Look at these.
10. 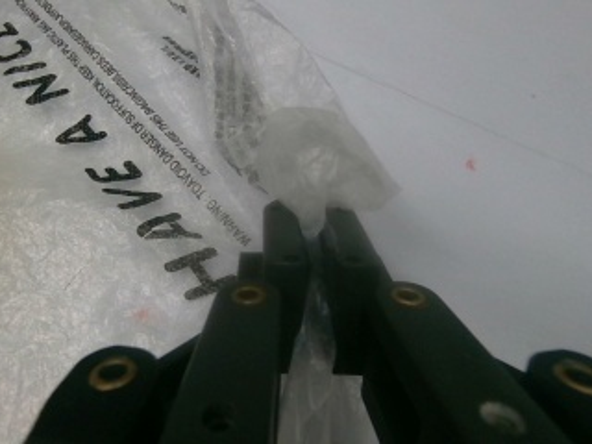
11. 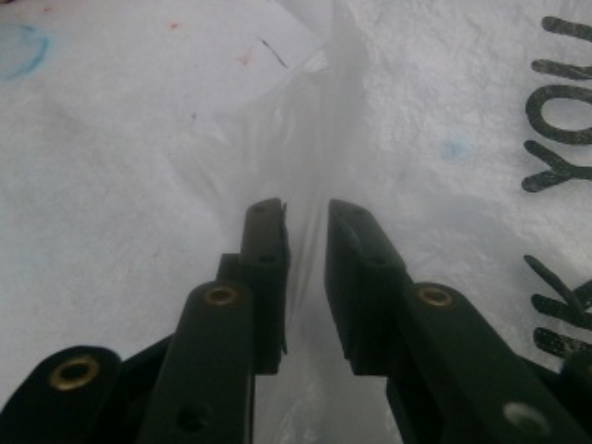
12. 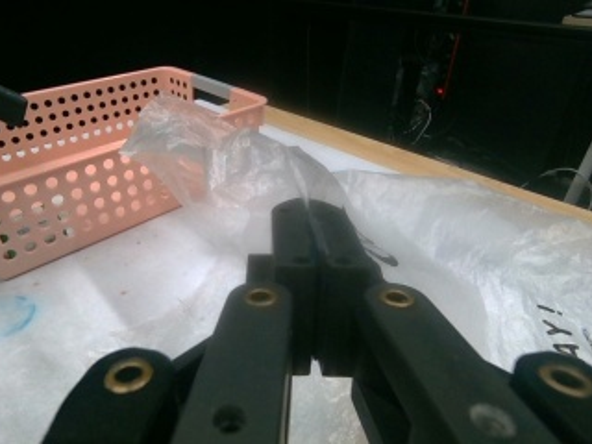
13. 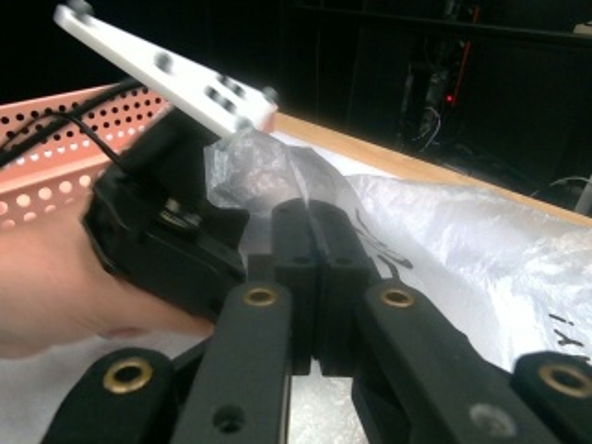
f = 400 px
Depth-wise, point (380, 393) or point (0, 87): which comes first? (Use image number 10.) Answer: Point (380, 393)
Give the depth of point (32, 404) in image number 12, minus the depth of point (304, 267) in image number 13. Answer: 0.138 m
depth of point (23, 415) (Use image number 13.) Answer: Roughly 0.216 m
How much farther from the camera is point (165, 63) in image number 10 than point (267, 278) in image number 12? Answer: 0.059 m
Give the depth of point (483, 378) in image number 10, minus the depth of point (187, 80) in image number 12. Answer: -0.448 m
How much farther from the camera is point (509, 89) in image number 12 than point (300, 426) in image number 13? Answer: 1.398 m
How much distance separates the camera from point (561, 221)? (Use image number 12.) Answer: Roughly 0.331 m
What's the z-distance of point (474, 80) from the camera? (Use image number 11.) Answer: Roughly 0.162 m
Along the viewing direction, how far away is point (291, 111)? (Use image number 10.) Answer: Roughly 0.117 m
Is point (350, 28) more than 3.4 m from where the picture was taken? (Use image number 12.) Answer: No
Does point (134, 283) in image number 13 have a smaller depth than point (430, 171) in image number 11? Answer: No
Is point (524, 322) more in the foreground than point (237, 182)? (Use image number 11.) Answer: Yes
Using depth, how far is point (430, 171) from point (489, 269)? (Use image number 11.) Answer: Roughly 0.038 m
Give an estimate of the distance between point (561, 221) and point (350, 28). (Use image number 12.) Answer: Roughly 1.458 m
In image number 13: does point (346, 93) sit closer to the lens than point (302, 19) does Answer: No
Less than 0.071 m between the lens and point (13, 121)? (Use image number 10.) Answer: No
